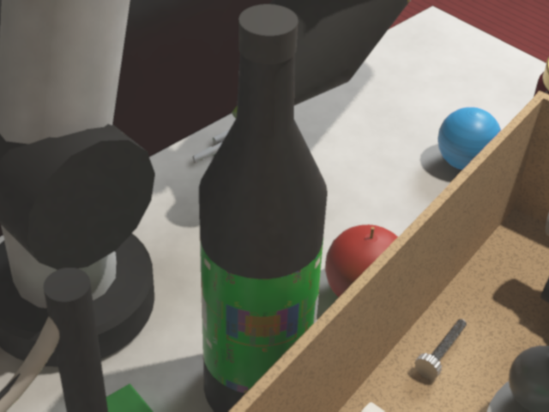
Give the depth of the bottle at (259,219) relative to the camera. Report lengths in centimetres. 53.9
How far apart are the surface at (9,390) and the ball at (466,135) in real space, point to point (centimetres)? 48.0
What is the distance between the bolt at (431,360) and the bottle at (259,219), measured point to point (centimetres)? 21.8
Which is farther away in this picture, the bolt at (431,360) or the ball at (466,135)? ball
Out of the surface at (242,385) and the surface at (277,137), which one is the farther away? surface at (242,385)
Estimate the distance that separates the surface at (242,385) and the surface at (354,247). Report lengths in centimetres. 14.5
